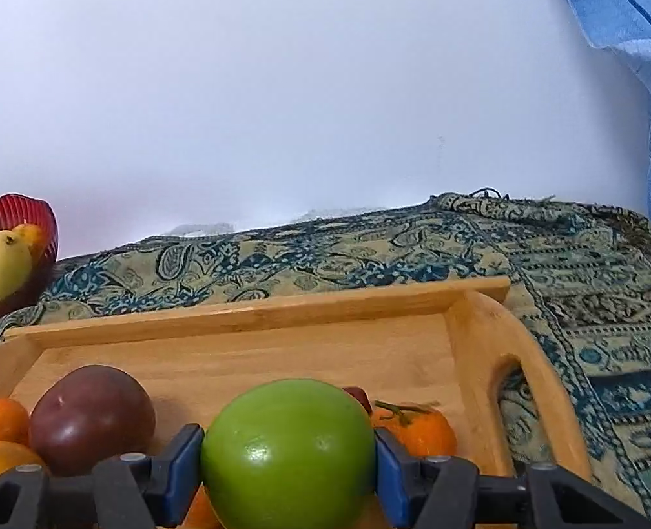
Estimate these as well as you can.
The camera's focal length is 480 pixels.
1. Depth reading at the point at (x=190, y=93) (centimetres)? Leave out the unit.
57.9
2. hey which is further back, the point at (x=126, y=123) or the point at (x=628, y=520)
point at (x=126, y=123)
3. How long would a straight line from the point at (x=538, y=234) to the point at (x=190, y=93) be (centimetres)? Leave out the unit.
44.5
